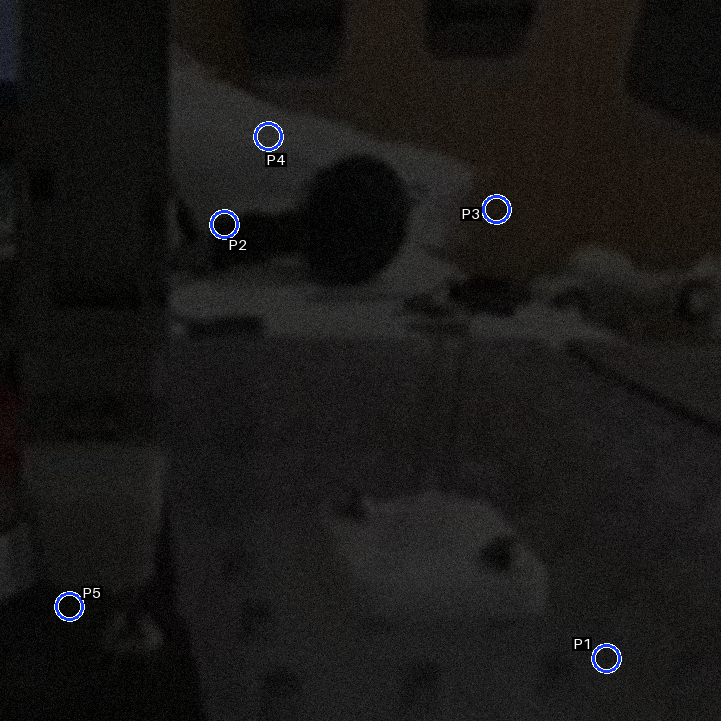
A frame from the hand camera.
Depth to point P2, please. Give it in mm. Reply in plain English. By my estimate, point P2 is 1037 millimeters from the camera.
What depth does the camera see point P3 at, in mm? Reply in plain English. In camera coordinates, point P3 has a depth of 2689 millimeters.
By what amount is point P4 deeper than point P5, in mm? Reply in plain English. Measured from the camera, point P4 sits behind point P5 by 942 millimeters.
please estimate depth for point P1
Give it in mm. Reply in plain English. Relative to the camera, point P1 sits at a depth of 185 millimeters.
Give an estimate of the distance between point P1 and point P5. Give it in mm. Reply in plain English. The estimated distance from point P5 to point P1 is 97 millimeters.
